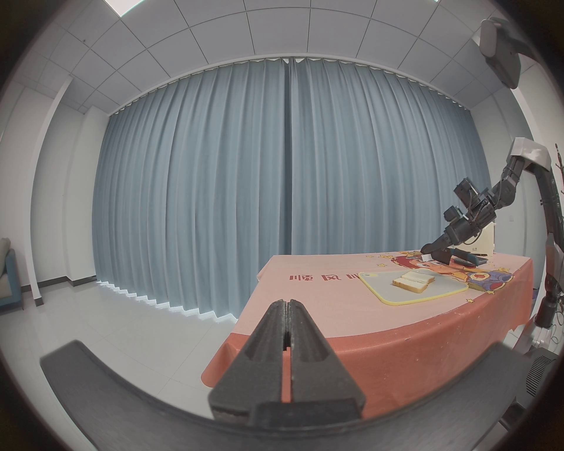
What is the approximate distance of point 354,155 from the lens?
1213 mm

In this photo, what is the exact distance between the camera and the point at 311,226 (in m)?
1.238

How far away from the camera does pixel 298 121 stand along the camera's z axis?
1.202 metres

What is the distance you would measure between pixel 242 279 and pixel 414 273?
48.75 inches

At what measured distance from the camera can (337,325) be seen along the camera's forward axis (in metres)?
0.197

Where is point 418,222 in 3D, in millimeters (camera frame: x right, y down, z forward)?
(1320, -28, 1186)

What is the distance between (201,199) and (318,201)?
1036mm

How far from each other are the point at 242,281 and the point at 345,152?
57.69 inches

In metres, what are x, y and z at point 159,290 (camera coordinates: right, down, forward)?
(-1.381, 0.730, 1.357)

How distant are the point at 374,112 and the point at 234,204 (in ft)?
5.528

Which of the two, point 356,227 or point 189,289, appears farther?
point 189,289

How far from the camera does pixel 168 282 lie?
132.7cm

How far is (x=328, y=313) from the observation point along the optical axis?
0.765 feet

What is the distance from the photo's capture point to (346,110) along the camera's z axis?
121.8 cm

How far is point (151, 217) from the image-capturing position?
1.305 m

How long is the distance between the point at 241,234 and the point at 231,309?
29.78 inches

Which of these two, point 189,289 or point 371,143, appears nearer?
point 371,143

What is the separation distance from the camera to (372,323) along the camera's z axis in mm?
189

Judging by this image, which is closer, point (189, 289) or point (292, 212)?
point (292, 212)

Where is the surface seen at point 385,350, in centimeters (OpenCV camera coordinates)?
(13.1, 15.9, 13.6)

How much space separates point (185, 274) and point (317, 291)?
148.3cm
